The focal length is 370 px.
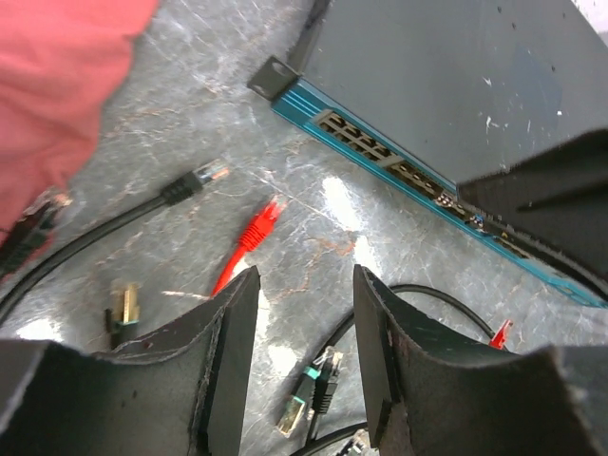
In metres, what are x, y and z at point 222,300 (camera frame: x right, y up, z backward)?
(-0.025, -0.021, -0.107)

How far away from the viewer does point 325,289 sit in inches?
10.66

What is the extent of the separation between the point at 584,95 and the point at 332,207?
334mm

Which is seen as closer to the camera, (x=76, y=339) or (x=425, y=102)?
(x=76, y=339)

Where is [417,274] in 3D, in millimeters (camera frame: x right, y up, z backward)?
(92, -38, -316)

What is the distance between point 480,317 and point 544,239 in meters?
0.20

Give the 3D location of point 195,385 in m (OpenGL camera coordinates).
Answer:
(-0.021, -0.028, -0.068)

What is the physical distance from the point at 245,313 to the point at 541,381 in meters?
0.09

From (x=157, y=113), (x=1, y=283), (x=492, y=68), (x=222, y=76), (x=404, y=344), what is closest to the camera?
(x=404, y=344)

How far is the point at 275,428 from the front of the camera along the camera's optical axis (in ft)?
0.80

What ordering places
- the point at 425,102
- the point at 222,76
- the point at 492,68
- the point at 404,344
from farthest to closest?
the point at 492,68 > the point at 425,102 > the point at 222,76 > the point at 404,344

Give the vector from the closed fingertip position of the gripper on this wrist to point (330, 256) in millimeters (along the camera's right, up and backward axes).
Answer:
(17, -2, -126)

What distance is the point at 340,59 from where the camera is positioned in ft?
0.79

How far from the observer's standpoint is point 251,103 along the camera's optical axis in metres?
0.26

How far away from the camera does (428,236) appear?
32.7cm

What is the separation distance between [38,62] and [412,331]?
18.9 centimetres

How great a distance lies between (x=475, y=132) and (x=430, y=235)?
0.09 m

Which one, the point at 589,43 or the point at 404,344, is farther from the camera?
the point at 589,43

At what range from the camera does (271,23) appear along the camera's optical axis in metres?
0.27

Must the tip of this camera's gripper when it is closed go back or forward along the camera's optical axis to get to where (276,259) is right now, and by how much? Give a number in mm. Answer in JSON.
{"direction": "forward", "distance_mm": 105}

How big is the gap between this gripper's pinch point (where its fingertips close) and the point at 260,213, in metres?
0.10

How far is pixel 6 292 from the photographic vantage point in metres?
0.18

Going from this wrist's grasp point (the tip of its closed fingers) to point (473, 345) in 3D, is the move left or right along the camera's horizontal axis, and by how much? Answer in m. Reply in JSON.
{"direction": "right", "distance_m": 0.036}

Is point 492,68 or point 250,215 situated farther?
point 492,68

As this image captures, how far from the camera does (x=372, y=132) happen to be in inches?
9.87

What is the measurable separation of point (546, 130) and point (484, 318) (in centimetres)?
19.2

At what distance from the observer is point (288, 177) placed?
264 millimetres
